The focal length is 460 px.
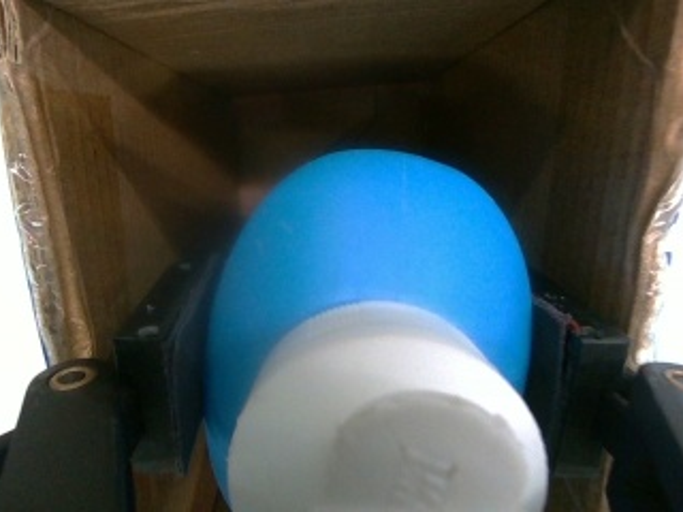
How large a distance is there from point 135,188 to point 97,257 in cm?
2.5

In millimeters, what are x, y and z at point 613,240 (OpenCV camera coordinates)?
(41, -2, 74)

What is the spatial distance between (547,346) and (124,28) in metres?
0.086

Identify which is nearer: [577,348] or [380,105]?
[577,348]

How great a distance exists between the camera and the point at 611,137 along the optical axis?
80mm

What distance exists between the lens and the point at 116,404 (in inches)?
2.35

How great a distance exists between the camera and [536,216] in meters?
0.091

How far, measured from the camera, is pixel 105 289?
7.3 cm

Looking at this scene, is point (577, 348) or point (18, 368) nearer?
point (577, 348)

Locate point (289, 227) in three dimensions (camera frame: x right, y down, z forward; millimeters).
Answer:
(-9, -5, 76)

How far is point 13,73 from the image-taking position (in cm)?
6.3

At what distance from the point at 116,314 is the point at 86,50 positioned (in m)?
0.049

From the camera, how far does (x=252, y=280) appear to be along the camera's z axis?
0.076 m

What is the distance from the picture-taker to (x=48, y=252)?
71mm

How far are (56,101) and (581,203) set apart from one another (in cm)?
9.0

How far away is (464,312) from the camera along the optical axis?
7.3 centimetres

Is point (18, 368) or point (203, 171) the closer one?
point (203, 171)

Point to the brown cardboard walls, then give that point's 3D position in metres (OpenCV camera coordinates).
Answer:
(94, 214), at (-0.046, -0.008, 0.083)
